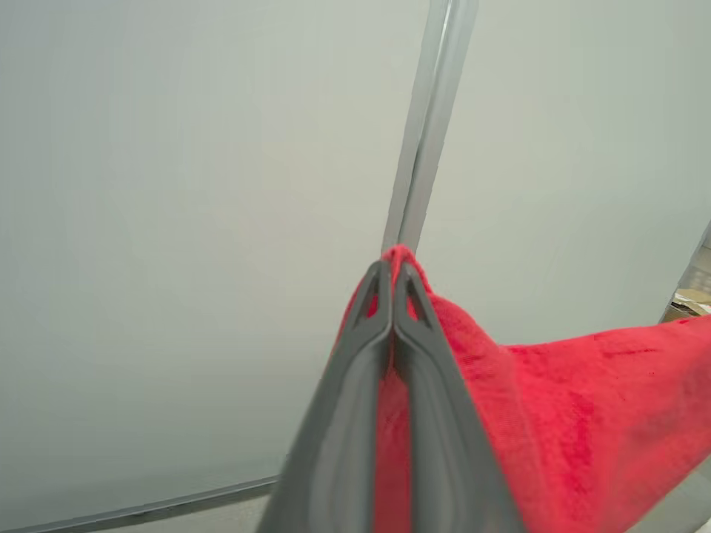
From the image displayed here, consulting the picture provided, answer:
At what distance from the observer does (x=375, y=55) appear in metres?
0.470

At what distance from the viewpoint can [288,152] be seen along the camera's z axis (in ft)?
1.589

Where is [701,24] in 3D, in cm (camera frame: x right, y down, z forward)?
(69.1, -48.4, 62.1)

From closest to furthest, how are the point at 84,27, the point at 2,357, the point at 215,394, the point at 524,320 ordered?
1. the point at 84,27
2. the point at 2,357
3. the point at 215,394
4. the point at 524,320

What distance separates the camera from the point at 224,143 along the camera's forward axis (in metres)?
0.454

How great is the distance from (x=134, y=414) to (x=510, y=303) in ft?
2.338

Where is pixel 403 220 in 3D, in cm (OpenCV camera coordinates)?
(8.1, -7.7, 59.9)

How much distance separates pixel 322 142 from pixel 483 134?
0.275 meters

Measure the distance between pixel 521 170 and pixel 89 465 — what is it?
85.7 cm

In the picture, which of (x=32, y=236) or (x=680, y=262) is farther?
(x=680, y=262)

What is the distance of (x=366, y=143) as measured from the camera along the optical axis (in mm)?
516

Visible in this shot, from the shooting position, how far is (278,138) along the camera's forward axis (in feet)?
1.549

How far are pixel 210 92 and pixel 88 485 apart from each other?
2.033 ft

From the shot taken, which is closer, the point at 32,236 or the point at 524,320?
the point at 32,236

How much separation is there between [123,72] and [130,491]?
24.86 inches

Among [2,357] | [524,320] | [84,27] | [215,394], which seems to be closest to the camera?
[84,27]

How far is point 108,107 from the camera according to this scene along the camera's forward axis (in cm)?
39.8

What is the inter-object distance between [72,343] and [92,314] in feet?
0.164

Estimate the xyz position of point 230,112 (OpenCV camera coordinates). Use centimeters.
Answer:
(-15.2, -18.9, 44.2)

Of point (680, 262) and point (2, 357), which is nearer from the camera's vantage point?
point (2, 357)

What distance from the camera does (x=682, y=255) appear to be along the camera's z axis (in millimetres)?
899

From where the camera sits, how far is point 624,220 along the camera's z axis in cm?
77.3

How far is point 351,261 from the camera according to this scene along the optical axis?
58.4cm
